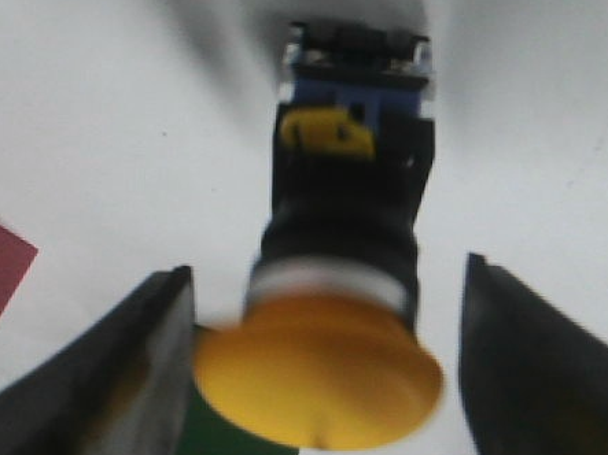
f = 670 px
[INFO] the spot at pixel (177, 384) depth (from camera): 4.5 inches.
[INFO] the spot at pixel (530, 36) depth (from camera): 5.3 inches.
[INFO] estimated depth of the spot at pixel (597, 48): 5.3 inches.
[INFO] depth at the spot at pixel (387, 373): 3.8 inches.
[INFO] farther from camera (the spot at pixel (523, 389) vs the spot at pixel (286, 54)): The spot at pixel (286, 54).
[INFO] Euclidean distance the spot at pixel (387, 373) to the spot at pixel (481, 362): 0.8 inches.
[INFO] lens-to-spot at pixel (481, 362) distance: 4.2 inches.
